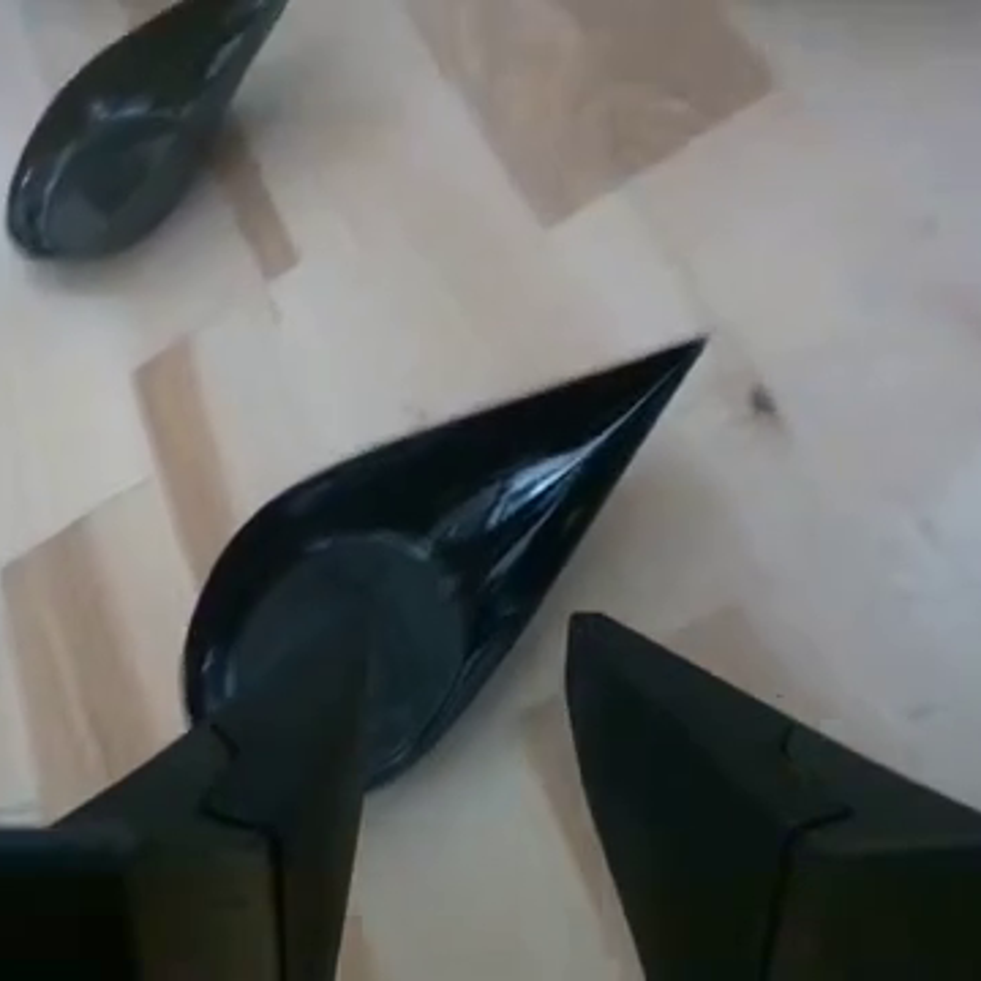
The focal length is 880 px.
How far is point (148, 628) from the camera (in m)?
0.17
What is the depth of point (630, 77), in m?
0.16
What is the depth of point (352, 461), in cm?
13.9
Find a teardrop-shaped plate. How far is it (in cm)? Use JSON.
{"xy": [412, 546], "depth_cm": 13.4}
